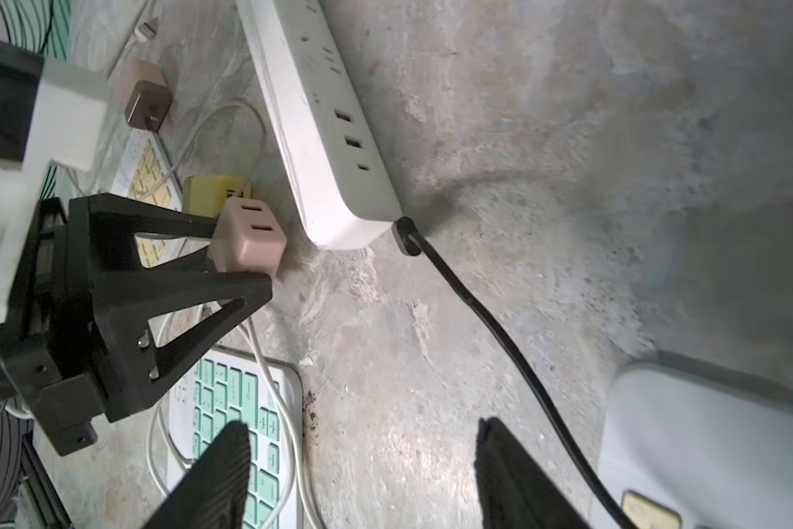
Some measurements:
In a left-to-right mirrored copy of this picture, which half holds the pink adapter seen at <250, 239>: right or left?
Right

Seen through the front of a slide of this image, which side holds the pink adapter seen at <250, 239>, right or left?
Left

